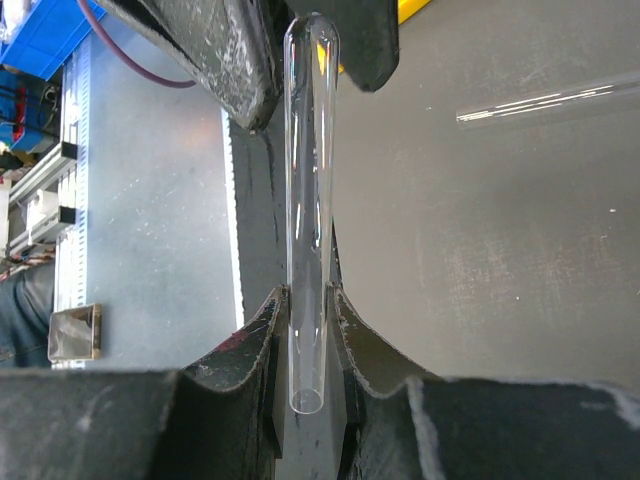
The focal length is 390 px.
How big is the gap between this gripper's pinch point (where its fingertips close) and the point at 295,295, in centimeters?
1.4

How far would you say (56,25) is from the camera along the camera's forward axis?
69.7cm

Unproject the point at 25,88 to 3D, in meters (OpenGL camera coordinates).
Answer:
(-2.208, 1.162, -2.906)

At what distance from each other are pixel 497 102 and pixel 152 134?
450 mm

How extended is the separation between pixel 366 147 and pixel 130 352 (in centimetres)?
40.3

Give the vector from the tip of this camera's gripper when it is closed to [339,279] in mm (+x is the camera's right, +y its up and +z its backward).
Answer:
(20, -10, -182)

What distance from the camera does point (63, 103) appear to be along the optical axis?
2.501 ft

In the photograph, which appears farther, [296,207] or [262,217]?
[262,217]

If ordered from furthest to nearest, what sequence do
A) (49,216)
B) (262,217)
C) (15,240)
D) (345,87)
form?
(15,240)
(49,216)
(262,217)
(345,87)

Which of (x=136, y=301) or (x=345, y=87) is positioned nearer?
(x=345, y=87)

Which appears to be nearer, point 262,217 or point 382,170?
point 382,170

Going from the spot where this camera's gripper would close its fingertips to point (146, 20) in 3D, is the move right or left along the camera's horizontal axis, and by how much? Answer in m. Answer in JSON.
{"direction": "left", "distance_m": 0.037}

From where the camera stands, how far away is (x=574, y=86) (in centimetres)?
24.2

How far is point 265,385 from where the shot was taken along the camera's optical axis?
0.069 meters

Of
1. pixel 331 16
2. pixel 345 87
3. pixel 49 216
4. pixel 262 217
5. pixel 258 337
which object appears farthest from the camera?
pixel 49 216

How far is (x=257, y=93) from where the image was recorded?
8.0 centimetres

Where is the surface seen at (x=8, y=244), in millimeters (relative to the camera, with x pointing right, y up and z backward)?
(-630, -2, -784)

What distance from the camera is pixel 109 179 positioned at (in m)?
0.603

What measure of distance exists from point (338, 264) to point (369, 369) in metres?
0.258

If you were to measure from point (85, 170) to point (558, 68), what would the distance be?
2.258 feet

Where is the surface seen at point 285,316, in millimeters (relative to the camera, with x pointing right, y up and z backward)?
(-10, -22, -117)

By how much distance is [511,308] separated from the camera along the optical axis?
250 millimetres

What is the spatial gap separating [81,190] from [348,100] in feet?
1.755

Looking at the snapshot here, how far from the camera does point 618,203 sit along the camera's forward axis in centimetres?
22.2

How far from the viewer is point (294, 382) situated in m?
0.136

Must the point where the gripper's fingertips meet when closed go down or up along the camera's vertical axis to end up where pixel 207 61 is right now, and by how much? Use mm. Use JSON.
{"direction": "up", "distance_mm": 59}

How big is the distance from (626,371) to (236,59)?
25.1 centimetres
